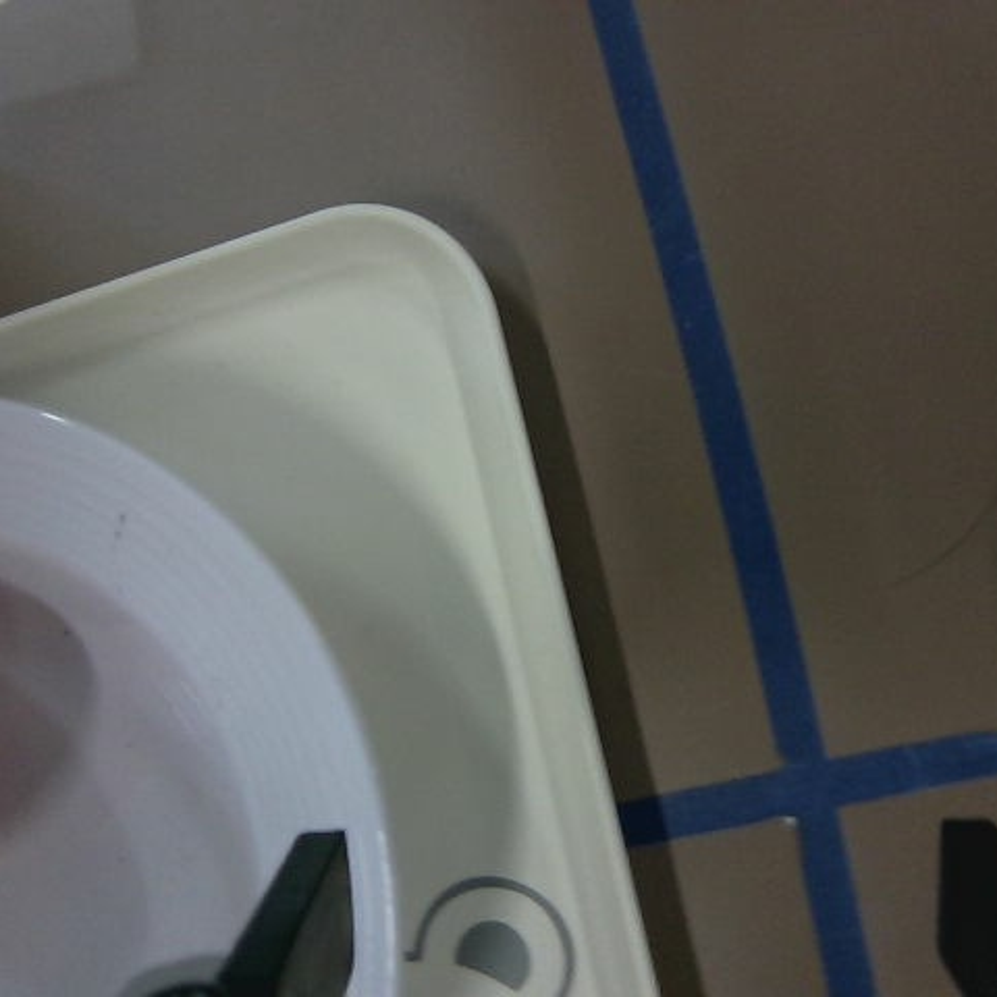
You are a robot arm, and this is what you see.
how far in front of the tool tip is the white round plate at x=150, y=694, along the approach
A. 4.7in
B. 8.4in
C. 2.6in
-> C
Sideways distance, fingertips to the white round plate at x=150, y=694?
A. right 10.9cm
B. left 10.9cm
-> B
